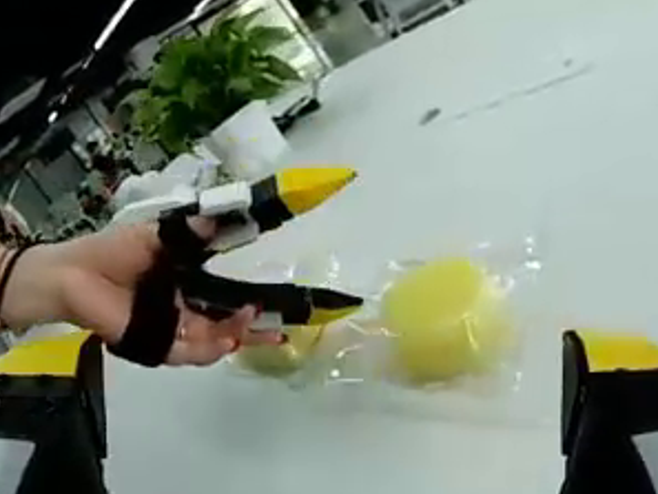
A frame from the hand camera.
### What depth would a depth sensor at the camera report for the spot at 515,74? (in cm) Round it. Digits only.
55

### Who's closer to the camera, the spot at 289,131 or the spot at 588,198?
spot at 588,198

### Relative to the camera, is the spot at 375,266 nearer than the spot at 433,459?
No

